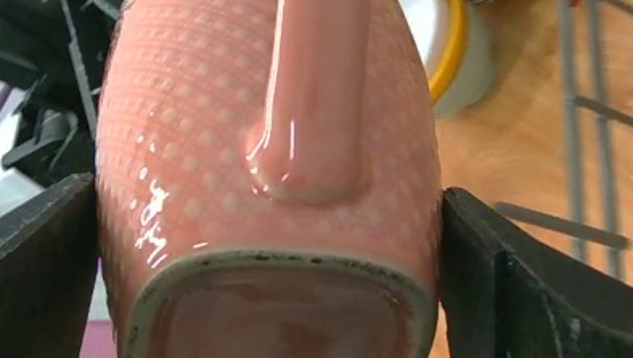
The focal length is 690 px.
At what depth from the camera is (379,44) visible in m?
0.123

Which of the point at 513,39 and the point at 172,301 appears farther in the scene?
the point at 513,39

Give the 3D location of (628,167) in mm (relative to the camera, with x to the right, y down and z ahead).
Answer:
(198, -8, 445)

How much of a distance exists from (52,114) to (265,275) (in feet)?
1.188

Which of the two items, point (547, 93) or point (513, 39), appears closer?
point (547, 93)

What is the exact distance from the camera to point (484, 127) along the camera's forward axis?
56.9 cm

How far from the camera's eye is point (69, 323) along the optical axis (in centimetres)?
12.8

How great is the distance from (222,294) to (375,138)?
0.036 m

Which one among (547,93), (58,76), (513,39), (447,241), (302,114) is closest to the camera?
(302,114)

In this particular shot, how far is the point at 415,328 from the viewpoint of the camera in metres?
0.121

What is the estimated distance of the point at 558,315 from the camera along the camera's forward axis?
0.265ft

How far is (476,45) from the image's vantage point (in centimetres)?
52.9

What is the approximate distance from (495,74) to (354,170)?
1.617ft

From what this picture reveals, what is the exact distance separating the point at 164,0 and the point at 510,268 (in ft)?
0.261

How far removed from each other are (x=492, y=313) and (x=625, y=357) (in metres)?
0.042

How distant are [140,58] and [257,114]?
30mm

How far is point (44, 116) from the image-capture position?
1.445 feet

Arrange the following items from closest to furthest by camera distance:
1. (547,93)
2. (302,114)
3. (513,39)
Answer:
(302,114) → (547,93) → (513,39)

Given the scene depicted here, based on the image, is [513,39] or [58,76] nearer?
[58,76]

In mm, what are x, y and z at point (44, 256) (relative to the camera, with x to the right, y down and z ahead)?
(-45, 13, 114)

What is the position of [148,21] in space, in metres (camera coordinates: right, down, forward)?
(-0.033, -0.031, 0.130)

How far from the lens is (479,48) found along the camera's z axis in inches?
21.00

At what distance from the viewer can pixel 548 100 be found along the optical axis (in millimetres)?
516
